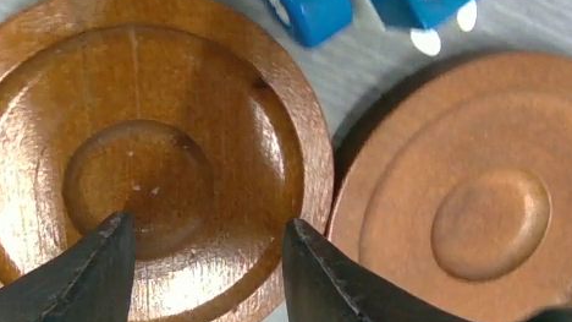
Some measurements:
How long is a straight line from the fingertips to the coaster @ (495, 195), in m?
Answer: 0.093
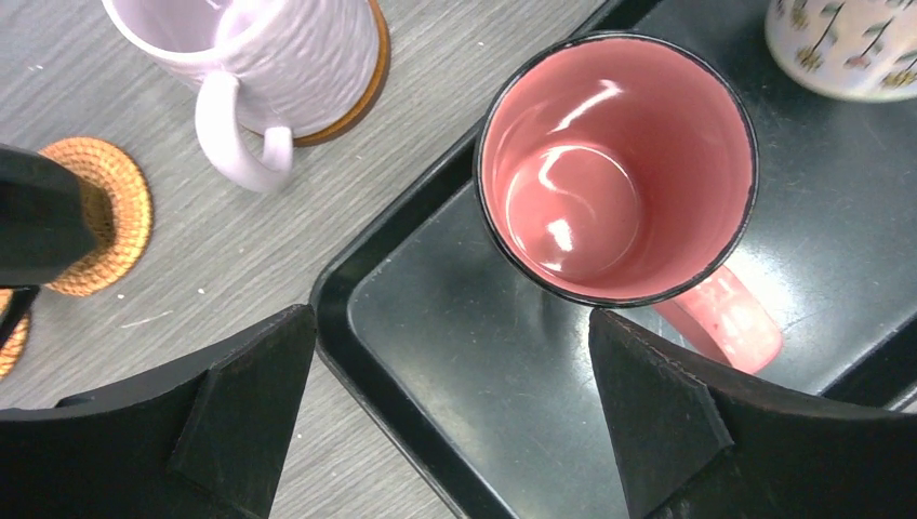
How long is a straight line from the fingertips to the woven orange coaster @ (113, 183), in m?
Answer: 0.261
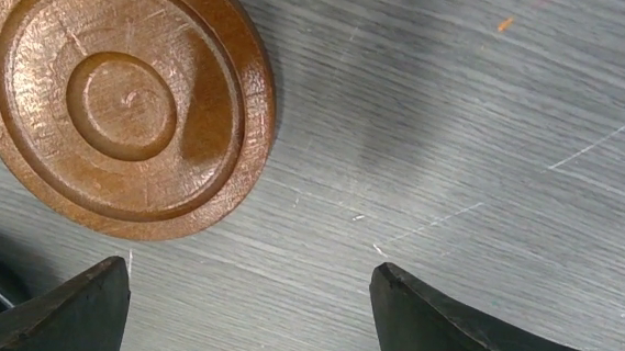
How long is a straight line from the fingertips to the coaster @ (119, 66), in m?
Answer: 0.083
